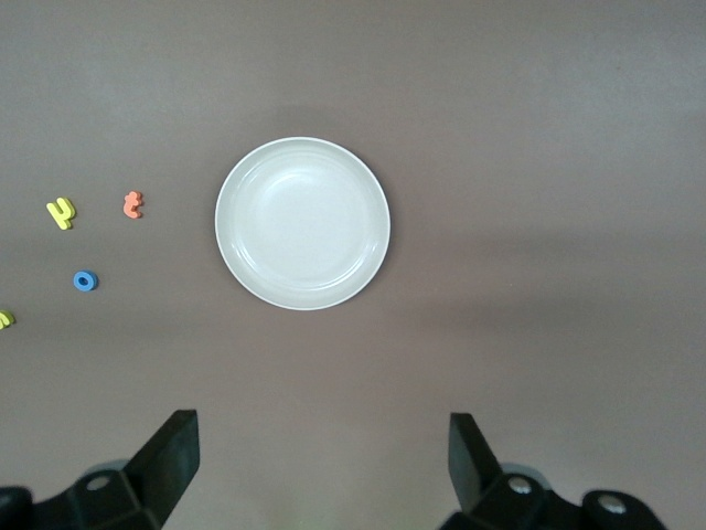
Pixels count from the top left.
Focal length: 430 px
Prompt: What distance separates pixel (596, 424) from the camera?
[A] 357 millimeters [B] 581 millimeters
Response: B

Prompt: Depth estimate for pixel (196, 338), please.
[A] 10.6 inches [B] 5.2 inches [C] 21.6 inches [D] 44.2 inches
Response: C

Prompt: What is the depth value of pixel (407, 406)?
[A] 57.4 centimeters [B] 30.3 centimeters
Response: A

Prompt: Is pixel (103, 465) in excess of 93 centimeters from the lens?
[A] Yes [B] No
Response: B

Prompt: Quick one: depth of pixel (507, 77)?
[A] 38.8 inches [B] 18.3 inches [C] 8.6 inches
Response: B

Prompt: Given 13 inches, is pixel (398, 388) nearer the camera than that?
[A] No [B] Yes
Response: A

